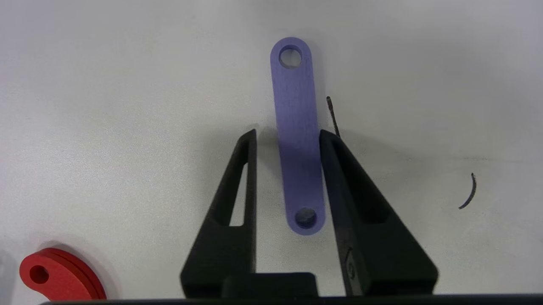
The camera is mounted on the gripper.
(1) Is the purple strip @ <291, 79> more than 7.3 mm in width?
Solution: Yes.
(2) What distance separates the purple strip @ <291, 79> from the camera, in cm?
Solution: The depth is 11.8 cm.
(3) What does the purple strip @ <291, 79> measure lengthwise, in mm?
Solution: I'd put the purple strip @ <291, 79> at 88 mm.
